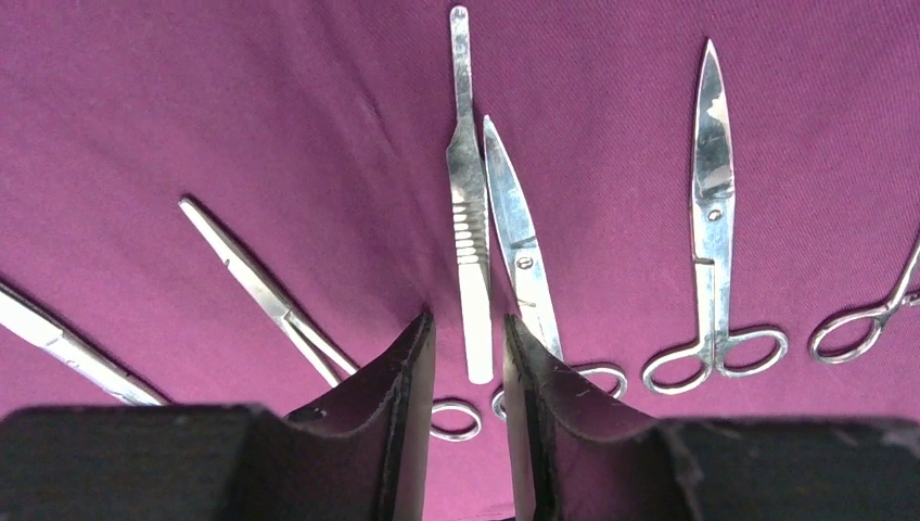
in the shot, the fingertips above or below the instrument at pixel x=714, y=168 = below
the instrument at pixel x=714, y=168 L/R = right
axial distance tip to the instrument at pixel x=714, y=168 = 0.012m
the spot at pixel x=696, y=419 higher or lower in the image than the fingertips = lower
